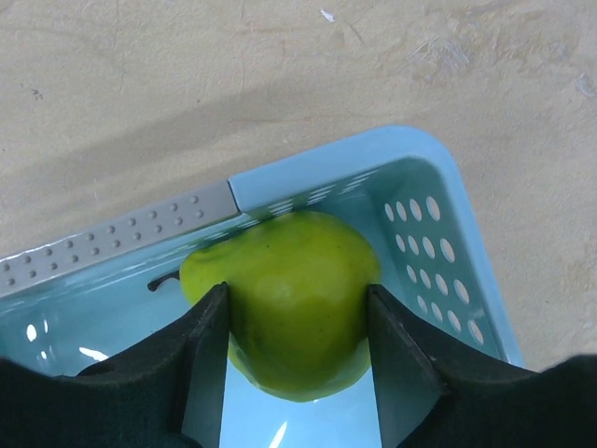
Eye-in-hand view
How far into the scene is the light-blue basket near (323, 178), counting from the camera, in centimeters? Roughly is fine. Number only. 12
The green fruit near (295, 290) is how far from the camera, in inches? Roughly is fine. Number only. 5
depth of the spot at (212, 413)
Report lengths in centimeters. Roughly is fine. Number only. 10
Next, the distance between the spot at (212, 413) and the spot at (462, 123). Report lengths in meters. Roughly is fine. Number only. 0.18
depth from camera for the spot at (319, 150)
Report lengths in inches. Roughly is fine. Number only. 5
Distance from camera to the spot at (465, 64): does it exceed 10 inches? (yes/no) no
